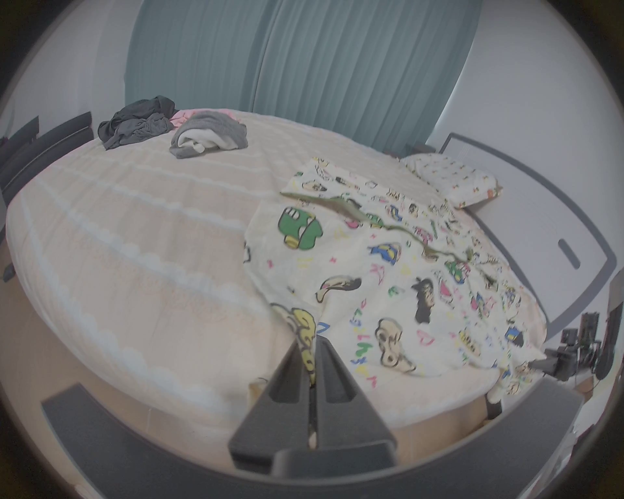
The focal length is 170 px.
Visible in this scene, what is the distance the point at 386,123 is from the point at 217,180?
1.734m

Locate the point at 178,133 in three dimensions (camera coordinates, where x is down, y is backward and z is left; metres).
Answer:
(-0.241, -0.249, 0.275)

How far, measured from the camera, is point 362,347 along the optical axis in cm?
10.0

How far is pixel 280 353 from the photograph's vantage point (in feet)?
0.344

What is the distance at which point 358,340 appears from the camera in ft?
0.337

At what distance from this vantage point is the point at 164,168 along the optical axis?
0.220m

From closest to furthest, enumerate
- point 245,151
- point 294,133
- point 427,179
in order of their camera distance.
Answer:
point 245,151, point 294,133, point 427,179

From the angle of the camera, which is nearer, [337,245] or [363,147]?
[337,245]

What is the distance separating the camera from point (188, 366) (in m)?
0.081

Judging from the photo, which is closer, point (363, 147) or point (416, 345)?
point (416, 345)

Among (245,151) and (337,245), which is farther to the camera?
(245,151)

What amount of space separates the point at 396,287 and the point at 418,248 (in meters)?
0.136

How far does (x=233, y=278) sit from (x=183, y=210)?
0.116m

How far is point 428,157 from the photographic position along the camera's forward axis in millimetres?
977

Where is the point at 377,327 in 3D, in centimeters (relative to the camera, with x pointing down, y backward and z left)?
(5.7, -11.1, -4.8)

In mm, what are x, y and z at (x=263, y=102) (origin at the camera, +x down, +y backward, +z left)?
(-1281, -1149, 413)

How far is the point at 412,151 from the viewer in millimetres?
1346

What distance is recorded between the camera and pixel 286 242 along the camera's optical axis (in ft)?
0.454

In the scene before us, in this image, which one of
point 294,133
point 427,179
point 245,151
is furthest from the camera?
point 427,179

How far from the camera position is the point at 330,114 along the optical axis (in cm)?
124.6

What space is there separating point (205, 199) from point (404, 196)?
1.488ft

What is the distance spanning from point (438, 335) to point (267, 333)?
15.3 cm

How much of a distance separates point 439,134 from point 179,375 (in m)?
1.986
